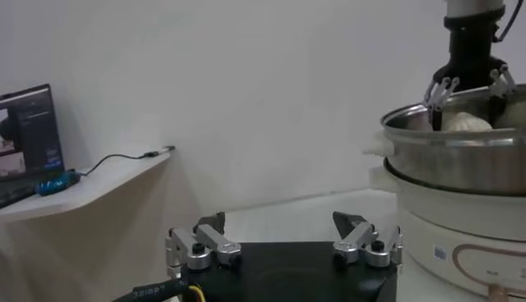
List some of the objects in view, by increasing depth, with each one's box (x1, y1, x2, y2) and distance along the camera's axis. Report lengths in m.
metal steamer basket: [381, 85, 526, 196]; 0.280 m
black laptop: [0, 85, 64, 208]; 0.760 m

